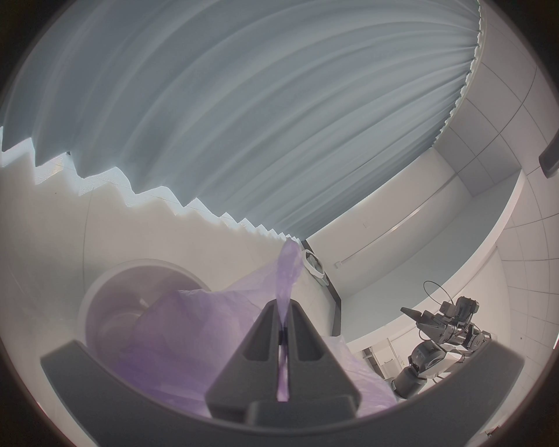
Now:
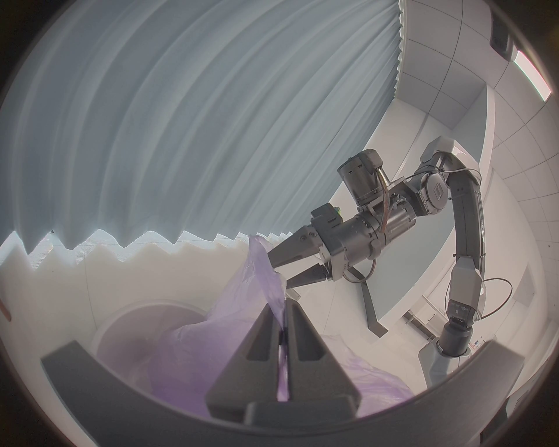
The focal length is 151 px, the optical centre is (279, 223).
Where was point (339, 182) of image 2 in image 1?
[350, 205]
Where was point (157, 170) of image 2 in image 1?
[197, 133]
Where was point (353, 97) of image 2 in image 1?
[395, 134]
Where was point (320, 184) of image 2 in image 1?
[334, 201]
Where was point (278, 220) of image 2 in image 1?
[283, 220]
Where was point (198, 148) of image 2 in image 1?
[243, 127]
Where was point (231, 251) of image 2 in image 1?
[232, 233]
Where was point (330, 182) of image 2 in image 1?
[341, 203]
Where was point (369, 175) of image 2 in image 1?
moved
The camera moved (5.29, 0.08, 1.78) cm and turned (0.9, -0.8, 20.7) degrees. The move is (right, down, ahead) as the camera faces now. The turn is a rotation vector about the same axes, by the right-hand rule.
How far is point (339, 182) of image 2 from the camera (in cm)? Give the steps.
Match in image 1: (350, 205)
Lens distortion: small
Corrected for the turn = (350, 205) rotated by (-0.9, 0.8, -20.7) degrees = (342, 183)
Parallax in x = 342 - 339 = 3 px, too small to triangulate
Depth by eye ≈ 188.7 cm
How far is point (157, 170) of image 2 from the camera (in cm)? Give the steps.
Match in image 1: (197, 133)
Lens distortion: too large to triangulate
Depth by eye ≈ 39.8 cm
